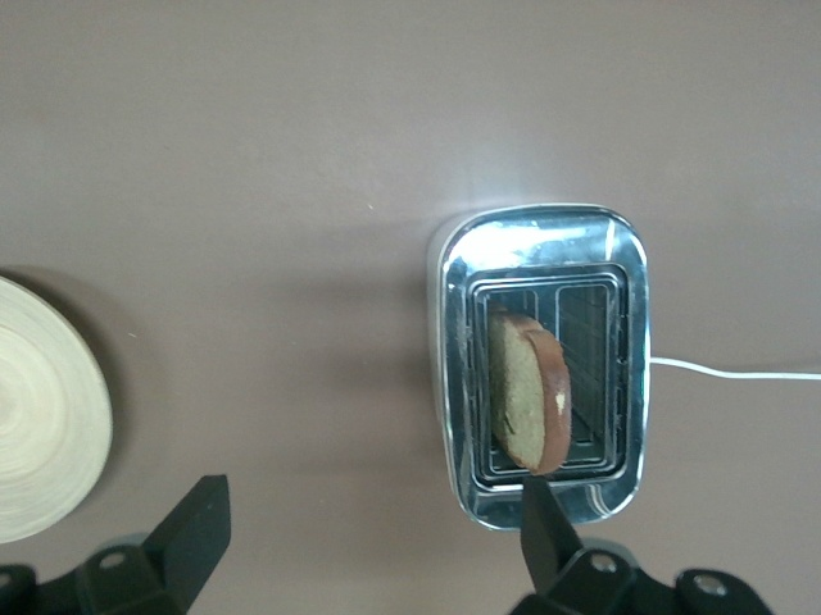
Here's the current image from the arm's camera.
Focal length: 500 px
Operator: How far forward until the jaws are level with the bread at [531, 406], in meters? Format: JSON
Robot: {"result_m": 0.165}
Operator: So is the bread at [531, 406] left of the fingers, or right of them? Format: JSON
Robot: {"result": "right"}
